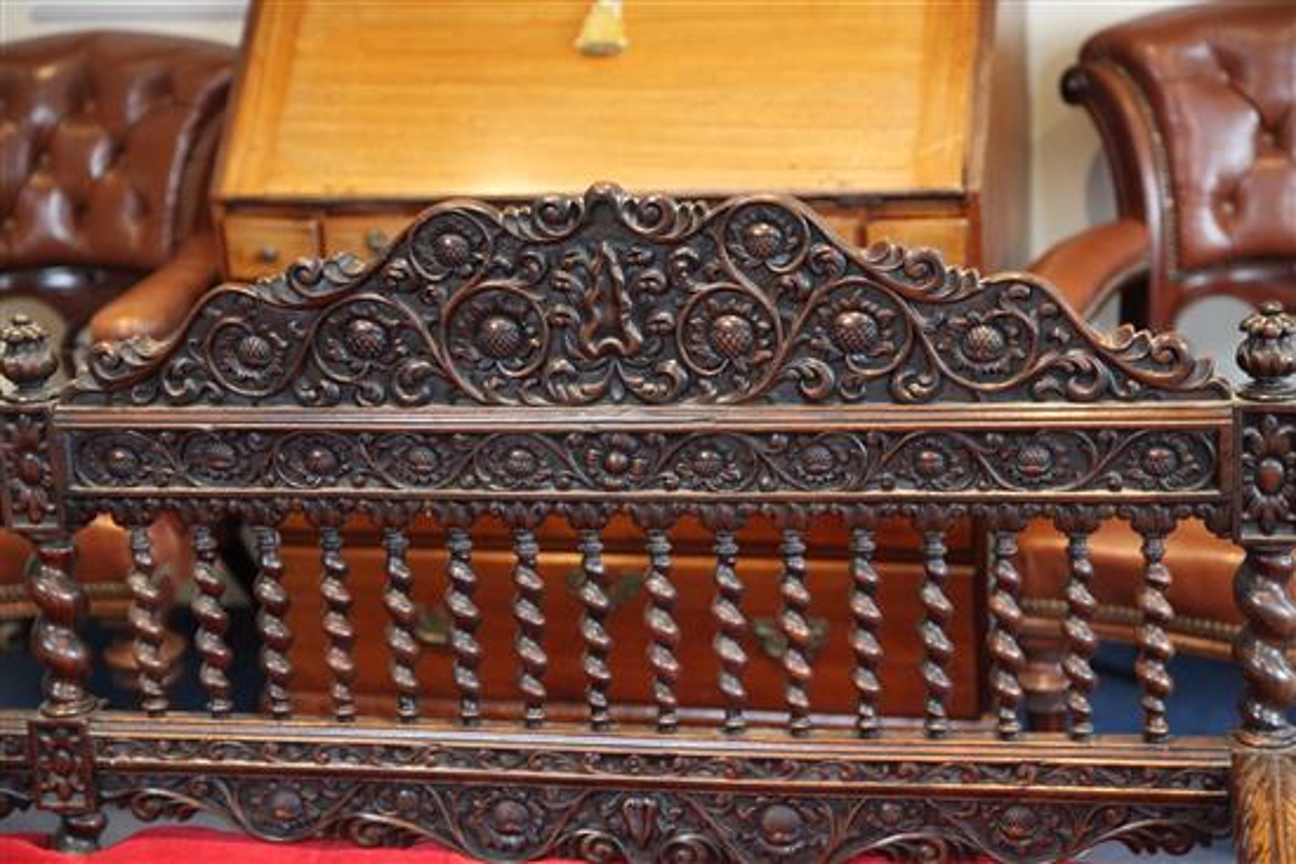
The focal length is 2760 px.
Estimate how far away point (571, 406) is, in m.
2.759
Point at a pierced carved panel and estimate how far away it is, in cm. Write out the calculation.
Position in the image: (632, 318)
Opposite edges: (95, 356), (1207, 366)
Apparent size = sqrt((1207 - 95)^2 + (366 - 356)^2) = 1112 px
Actual size ≈ 110.2 cm
Distance from the camera = focal length * actual size / apparent size = 2760 * 110.2 / 1112 = 273.5 cm
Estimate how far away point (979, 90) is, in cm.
415.9
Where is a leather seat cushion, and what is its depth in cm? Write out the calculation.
Position in the image: (1125, 568)
Opposite edges: (1021, 556), (1231, 577)
Apparent size = sqrt((1231 - 1021)^2 + (577 - 556)^2) = 211 px
Actual size ≈ 29.6 cm
Distance from the camera = focal length * actual size / apparent size = 2760 * 29.6 / 211 = 387.2 cm
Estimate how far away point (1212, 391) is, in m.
2.656
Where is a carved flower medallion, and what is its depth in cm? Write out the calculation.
Position in the image: (766, 236)
Opposite edges: (726, 231), (807, 243)
Apparent size = sqrt((807 - 726)^2 + (243 - 231)^2) = 82 px
Actual size ≈ 7.9 cm
Distance from the camera = focal length * actual size / apparent size = 2760 * 7.9 / 82 = 265.9 cm
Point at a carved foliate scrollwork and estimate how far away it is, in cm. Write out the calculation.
Position in the image: (656, 460)
Opposite edges: (81, 460), (1212, 460)
Apparent size = 1212 - 81 = 1131 px
Actual size ≈ 113.1 cm
Distance from the camera = focal length * actual size / apparent size = 2760 * 113.1 / 1131 = 276.0 cm
